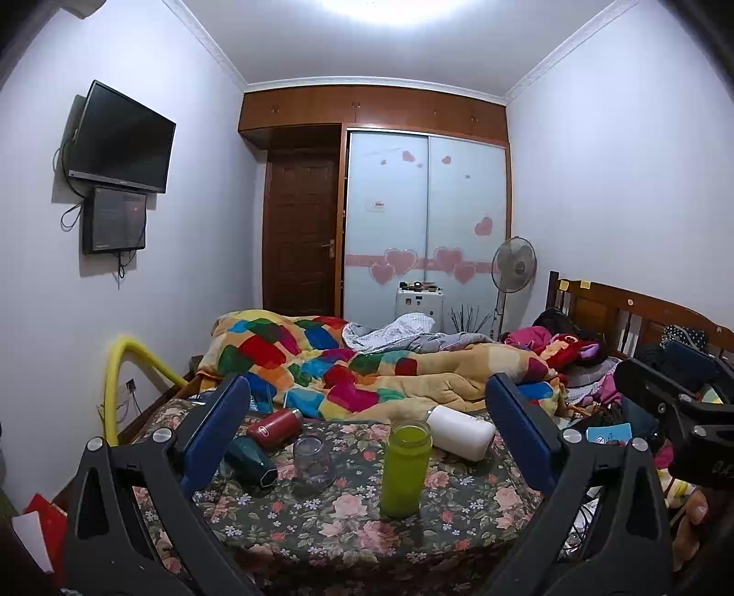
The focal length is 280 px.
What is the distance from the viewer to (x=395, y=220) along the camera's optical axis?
236.4 cm

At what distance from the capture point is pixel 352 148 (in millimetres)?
2246

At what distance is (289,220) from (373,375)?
2.395 metres

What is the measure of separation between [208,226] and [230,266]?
549 millimetres

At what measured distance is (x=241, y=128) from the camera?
7.015 ft

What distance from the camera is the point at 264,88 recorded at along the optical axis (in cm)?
203.0

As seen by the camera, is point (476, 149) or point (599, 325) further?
point (476, 149)

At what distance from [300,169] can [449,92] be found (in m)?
1.781

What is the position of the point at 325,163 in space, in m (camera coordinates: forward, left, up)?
(2.829, 0.460, 1.447)

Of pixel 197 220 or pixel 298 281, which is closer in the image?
pixel 197 220

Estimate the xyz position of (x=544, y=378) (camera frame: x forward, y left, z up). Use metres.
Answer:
(0.874, -0.662, -0.311)

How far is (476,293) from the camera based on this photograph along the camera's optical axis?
8.008 ft

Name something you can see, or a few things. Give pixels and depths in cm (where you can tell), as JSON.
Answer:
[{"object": "clear glass", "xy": [312, 463]}, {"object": "red bottle", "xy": [274, 427], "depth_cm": 49.8}, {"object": "dark teal cup", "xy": [250, 459], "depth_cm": 39.0}, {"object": "lime green cup", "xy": [406, 468], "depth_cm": 31.7}, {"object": "patchwork quilt", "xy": [330, 362], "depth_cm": 106.3}, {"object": "white cup", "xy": [460, 432], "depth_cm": 46.5}]

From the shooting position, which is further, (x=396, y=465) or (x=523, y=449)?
(x=396, y=465)

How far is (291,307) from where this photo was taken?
3.116 metres

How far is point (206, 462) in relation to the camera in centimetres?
7.1

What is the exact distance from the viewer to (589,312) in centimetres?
122.9

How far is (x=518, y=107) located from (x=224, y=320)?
282.5 centimetres
